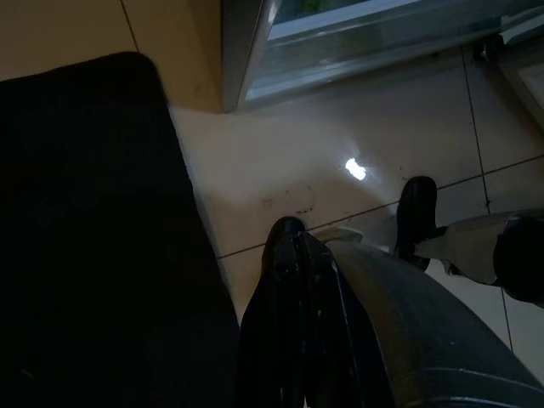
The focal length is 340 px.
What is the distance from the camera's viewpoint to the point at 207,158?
2.013ft

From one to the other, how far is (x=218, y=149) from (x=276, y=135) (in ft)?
0.35

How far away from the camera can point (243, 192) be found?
0.63 metres

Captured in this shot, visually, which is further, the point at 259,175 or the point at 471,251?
the point at 259,175

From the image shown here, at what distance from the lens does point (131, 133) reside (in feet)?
1.92

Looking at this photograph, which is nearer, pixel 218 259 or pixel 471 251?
pixel 471 251

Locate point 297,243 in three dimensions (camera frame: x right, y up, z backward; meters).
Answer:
(0.007, -0.011, -0.097)

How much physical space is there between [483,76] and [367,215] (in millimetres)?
357

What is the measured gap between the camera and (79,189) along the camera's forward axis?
1.909ft

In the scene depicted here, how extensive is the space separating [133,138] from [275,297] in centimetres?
58.1

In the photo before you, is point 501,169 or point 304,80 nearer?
point 304,80

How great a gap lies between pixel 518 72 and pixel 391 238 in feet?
1.22

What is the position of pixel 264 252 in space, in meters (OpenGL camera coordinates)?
(-0.017, -0.092, -0.645)

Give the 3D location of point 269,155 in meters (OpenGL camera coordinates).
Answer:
(-0.008, 0.090, -0.628)

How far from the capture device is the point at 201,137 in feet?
2.00

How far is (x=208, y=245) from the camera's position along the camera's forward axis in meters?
0.62

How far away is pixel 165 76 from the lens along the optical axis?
1.934 ft

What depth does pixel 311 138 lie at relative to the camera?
24.97 inches

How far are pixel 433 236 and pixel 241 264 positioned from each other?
35.5cm

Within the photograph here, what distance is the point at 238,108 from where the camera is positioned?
609 mm

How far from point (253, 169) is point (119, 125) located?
0.800ft
